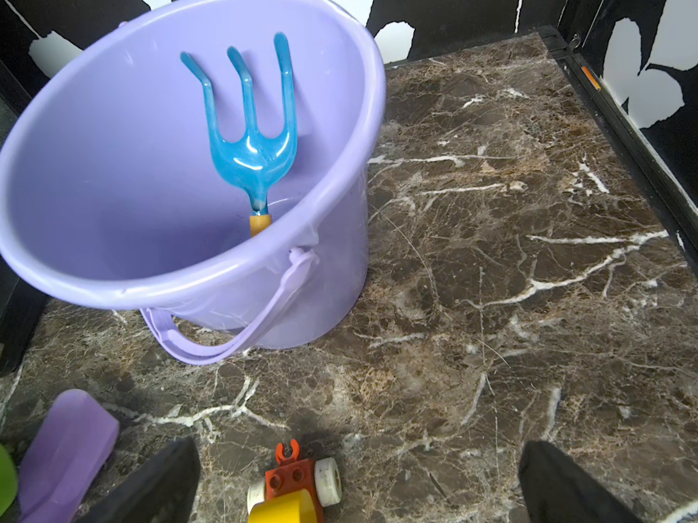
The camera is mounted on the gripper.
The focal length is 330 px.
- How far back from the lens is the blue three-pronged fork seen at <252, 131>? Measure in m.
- Around 0.256 meters.
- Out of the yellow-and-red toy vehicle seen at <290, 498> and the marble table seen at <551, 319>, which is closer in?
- The yellow-and-red toy vehicle.
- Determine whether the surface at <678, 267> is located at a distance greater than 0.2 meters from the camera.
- Yes.
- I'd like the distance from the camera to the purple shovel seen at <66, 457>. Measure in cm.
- Around 27.5 centimeters.
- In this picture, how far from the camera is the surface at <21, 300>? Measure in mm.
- Around 337 millimeters.
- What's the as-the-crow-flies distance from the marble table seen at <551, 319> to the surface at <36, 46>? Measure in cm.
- Around 63.7 centimeters.
